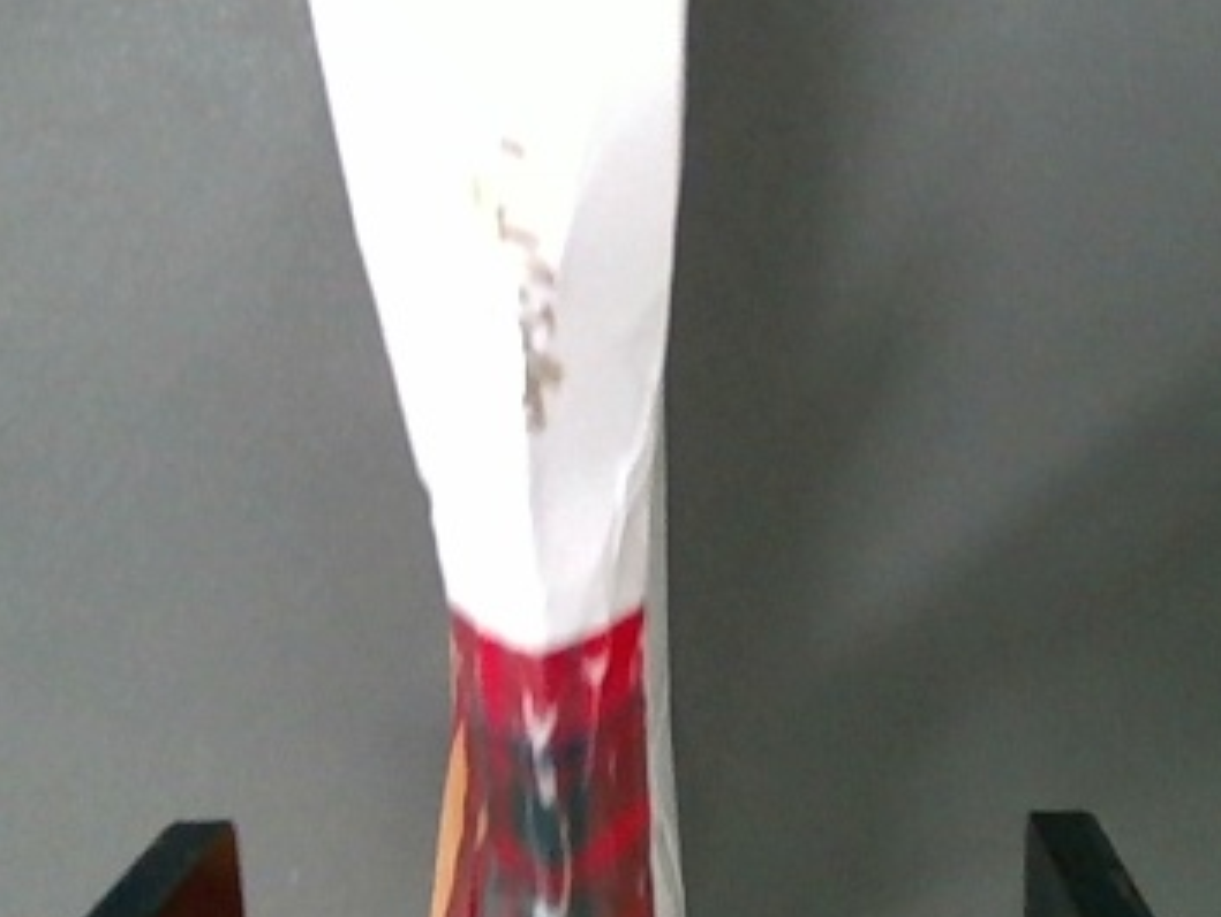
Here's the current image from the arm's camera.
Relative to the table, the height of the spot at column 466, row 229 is 11.1 centimeters.
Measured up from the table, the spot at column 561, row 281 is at 11.2 centimeters.
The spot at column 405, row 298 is 10.8 centimeters above the table.
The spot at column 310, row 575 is 0.0 centimeters above the table.
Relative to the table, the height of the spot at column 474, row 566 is 11.2 centimeters.
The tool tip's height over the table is 9.0 centimeters.
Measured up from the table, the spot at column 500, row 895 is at 11.2 centimeters.
